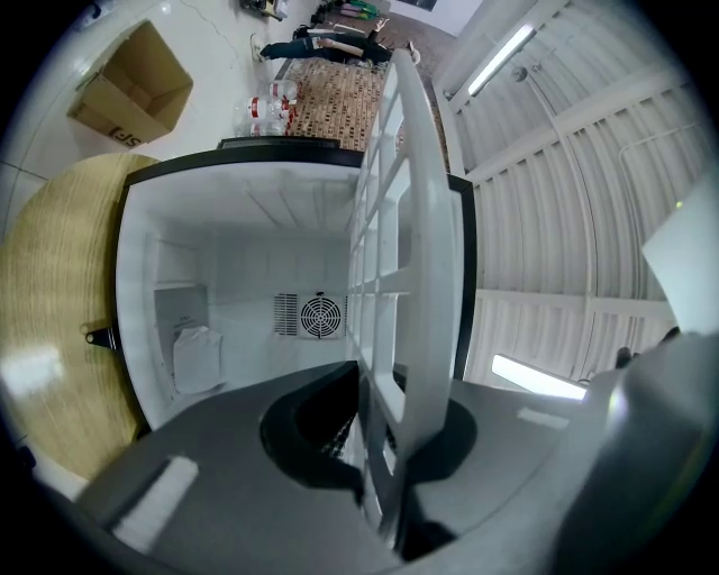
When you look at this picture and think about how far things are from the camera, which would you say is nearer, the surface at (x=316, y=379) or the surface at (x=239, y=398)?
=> The surface at (x=239, y=398)
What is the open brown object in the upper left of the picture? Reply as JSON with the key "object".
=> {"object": "cardboard box"}
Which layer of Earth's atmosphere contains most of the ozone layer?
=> The stratosphere
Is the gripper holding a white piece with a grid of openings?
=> Yes, a white grid-like piece is held between the gripper's jaws.
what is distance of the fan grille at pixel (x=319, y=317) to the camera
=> 32.3 centimetres
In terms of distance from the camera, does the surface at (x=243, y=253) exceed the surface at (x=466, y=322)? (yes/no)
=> Yes
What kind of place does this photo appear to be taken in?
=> It is an indoor space with a shiny tiled floor and a white ribbed ceiling or wall with strip lights.
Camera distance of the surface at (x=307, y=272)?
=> 30.9 centimetres
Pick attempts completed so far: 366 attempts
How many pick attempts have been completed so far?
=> 366 attempts
